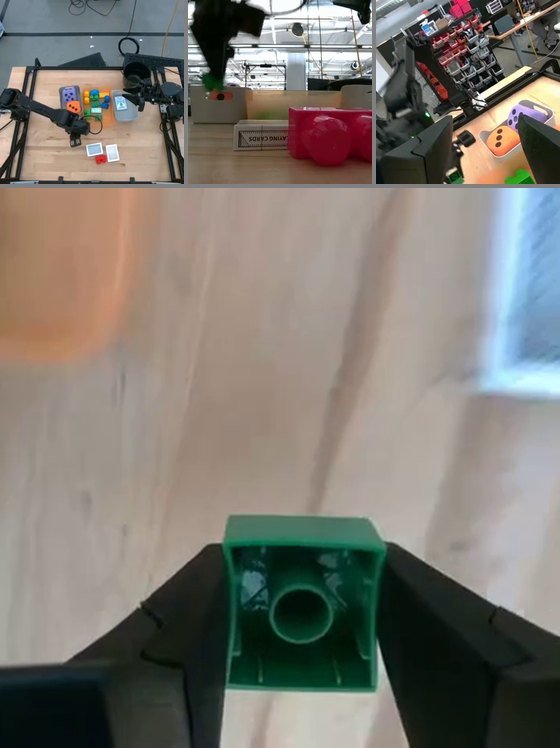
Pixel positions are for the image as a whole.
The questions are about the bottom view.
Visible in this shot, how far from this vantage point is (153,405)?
159mm

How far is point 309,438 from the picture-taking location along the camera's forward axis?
0.555 feet

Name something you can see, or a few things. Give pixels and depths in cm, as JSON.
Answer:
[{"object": "small green plastic brick", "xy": [302, 602], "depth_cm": 10.3}]

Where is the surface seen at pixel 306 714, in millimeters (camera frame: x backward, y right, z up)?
(-190, 10, -93)

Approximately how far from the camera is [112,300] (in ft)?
0.497

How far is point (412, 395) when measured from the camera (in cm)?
17.2

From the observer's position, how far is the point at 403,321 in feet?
0.545

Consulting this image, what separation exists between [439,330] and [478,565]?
86 millimetres

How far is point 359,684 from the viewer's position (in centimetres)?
10.1

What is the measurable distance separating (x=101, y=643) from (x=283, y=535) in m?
0.040

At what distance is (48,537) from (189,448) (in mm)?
55

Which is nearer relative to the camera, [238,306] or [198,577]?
[198,577]

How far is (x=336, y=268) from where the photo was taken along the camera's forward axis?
160 mm

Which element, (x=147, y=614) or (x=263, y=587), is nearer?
(x=147, y=614)

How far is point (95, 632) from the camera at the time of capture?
171 millimetres

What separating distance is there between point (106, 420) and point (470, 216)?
13.2 centimetres

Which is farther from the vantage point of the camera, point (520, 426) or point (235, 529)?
point (520, 426)

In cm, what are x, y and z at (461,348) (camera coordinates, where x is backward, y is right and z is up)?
(-17.1, 6.0, 3.9)
